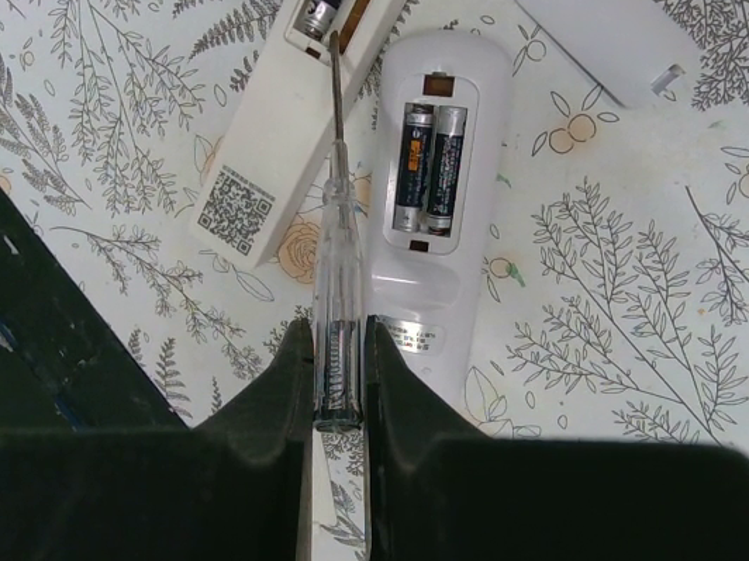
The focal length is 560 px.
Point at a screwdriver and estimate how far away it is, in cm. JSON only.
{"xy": [338, 263], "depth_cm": 13.9}
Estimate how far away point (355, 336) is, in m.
0.13
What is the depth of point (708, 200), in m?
0.19
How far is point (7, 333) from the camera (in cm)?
30.9
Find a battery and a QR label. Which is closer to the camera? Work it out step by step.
Battery: at (420, 117), depth ≈ 19.0 cm
QR label: at (238, 207), depth ≈ 21.9 cm
Compare the depths: 19.0 < 21.9
Closer to the camera: battery
